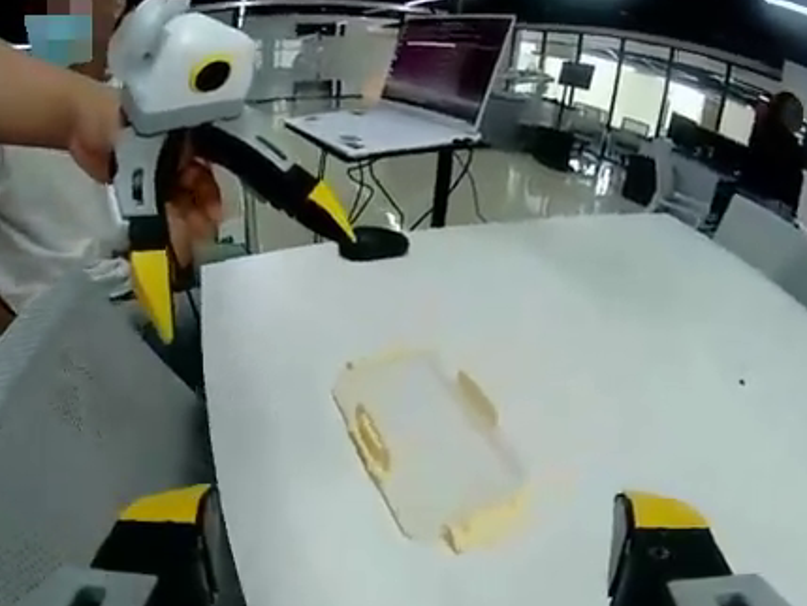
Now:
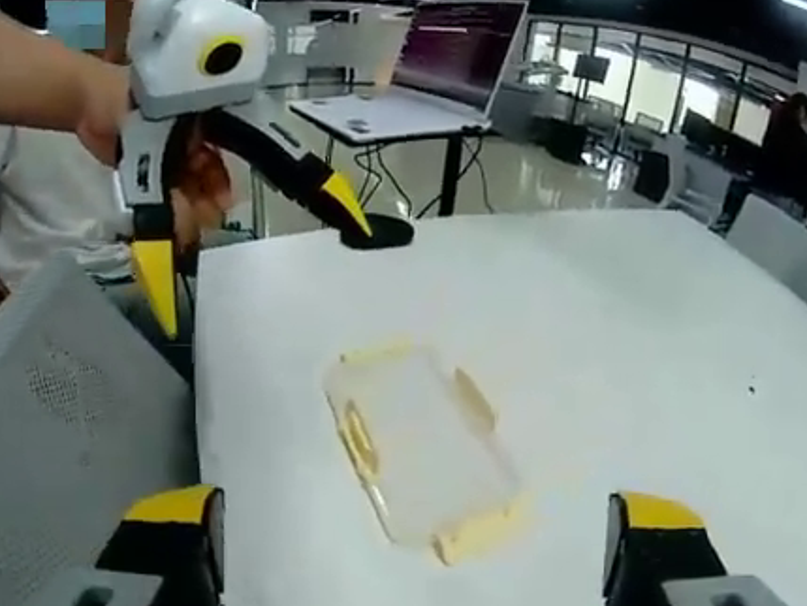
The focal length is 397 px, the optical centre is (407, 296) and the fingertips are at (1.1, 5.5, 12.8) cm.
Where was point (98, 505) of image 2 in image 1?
[107, 509]
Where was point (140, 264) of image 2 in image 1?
[139, 278]
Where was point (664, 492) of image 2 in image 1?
[667, 490]
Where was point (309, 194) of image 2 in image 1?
[297, 205]
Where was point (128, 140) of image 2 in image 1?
[122, 155]
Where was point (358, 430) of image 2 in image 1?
[368, 430]
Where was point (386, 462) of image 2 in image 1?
[397, 460]
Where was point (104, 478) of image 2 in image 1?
[123, 485]
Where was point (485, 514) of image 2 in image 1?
[492, 505]
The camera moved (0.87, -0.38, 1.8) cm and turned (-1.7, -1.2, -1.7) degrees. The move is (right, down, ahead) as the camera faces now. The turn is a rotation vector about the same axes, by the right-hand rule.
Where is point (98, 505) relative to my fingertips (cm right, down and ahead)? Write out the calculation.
In image 1: (107, 509)
Lens distortion: too large to triangulate
Depth by eye ≈ 15.8 cm
Right of the camera ≈ -18.5 cm
Down from the camera ≈ 12.5 cm
Offset = (right, down, depth) - fingertips = (-18.5, 12.5, 15.8) - (1.1, 5.5, 12.8) = (-19.6, 7.0, 3.0) cm
If I closed now, would that point be between the fingertips? no
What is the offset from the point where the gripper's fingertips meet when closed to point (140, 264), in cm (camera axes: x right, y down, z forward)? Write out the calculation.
In image 1: (139, 278)
Lens distortion: too large to triangulate
Depth by eye ≈ 16.0 cm
Right of the camera ≈ -12.9 cm
Down from the camera ≈ -1.6 cm
Offset = (right, down, depth) - fingertips = (-12.9, -1.6, 16.0) - (1.1, 5.5, 12.8) = (-14.0, -7.1, 3.2) cm
If I closed now, would that point be between the fingertips? no
